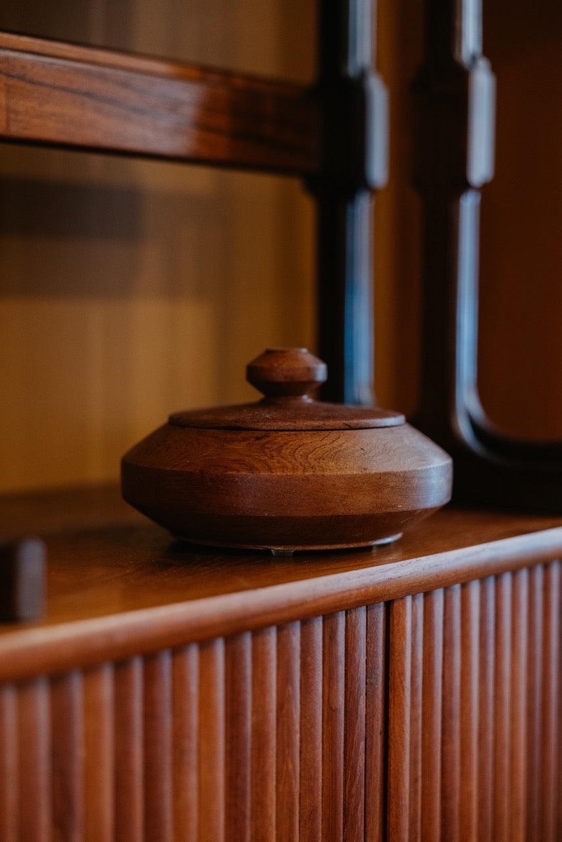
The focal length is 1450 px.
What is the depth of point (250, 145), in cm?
123.1
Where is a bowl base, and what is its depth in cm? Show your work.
Location: (291, 549)
Opposite edges: (177, 539), (401, 535)
Apparent span = sqrt((401 - 177)^2 + (539 - 535)^2) = 224 px
Real span ≈ 14.7 cm
Depth = focal length * real span / apparent span = 1450 * 14.7 / 224 = 95.2 cm
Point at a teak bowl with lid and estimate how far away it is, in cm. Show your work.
Location: (285, 469)
Opposite edges: (122, 469), (450, 469)
Apparent span = 450 - 122 = 328 px
Real span ≈ 21.4 cm
Depth = focal length * real span / apparent span = 1450 * 21.4 / 328 = 94.6 cm
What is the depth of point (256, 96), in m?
1.229
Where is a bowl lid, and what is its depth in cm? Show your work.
Location: (287, 400)
Opposite edges: (171, 415), (403, 417)
Apparent span = sqrt((403 - 171)^2 + (417 - 415)^2) = 232 px
Real span ≈ 15.8 cm
Depth = focal length * real span / apparent span = 1450 * 15.8 / 232 = 98.8 cm
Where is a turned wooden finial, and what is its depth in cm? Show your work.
Location: (286, 373)
Opposite edges: (246, 372), (327, 373)
Apparent span = sqrt((327 - 246)^2 + (373 - 372)^2) = 81 px
Real span ≈ 5.5 cm
Depth = focal length * real span / apparent span = 1450 * 5.5 / 81 = 98.5 cm
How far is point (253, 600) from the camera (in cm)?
85.5
